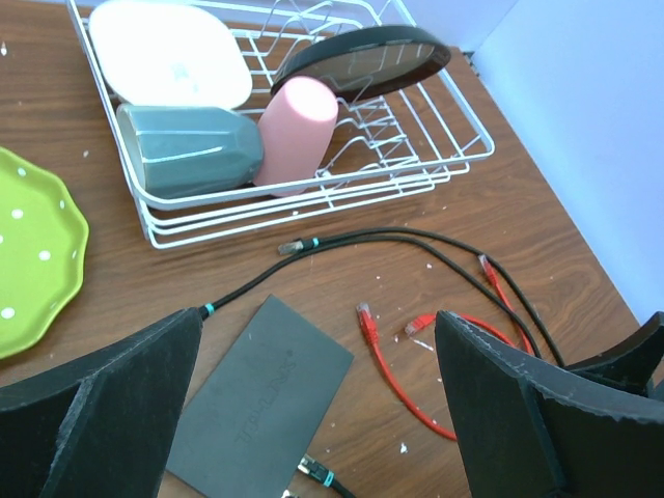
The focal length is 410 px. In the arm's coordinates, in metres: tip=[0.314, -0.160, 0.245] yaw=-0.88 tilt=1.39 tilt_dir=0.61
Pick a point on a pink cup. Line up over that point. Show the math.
Pink cup: pixel (296, 125)
Where the gripper would land: (218, 409)
Offset right in the image ≈ 0.019 m
Offset up in the image ≈ 0.223 m
Image right, in the arm's axes = (cos(yaw), sin(yaw)) = (cos(-0.88), sin(-0.88)) = (0.637, -0.771)
Image up, in the arm's axes = (-sin(yaw), cos(yaw)) = (0.771, 0.637)
Move = offset right × image right + offset up × image up = 0.019 × (0.637, -0.771) + 0.223 × (0.771, 0.637) = (0.184, 0.127) m
Goal = tip + move = (0.314, -0.160) + (0.184, 0.127) = (0.498, -0.033) m
Length of the move = √(0.184² + 0.127²) = 0.224 m
Lined up before the move (within 0.02 m)? 0.224 ≥ 0.02, so no
